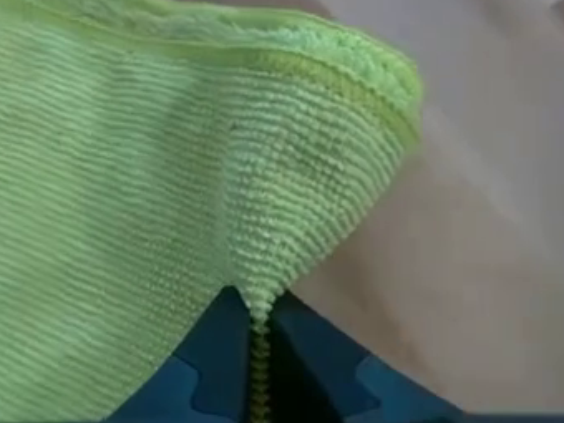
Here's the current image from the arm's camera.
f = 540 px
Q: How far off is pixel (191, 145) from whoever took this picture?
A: 12.9 centimetres
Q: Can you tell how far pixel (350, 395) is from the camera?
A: 6.6 centimetres
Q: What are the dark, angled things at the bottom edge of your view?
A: They look like the fingers of your own gripper.
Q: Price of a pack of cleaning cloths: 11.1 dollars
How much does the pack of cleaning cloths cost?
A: 11.1 dollars
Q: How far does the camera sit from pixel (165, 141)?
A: 13.3 centimetres
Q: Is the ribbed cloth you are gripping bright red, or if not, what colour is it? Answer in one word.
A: Green
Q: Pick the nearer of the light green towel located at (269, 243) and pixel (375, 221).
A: The light green towel located at (269, 243)
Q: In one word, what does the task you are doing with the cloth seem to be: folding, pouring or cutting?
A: Folding
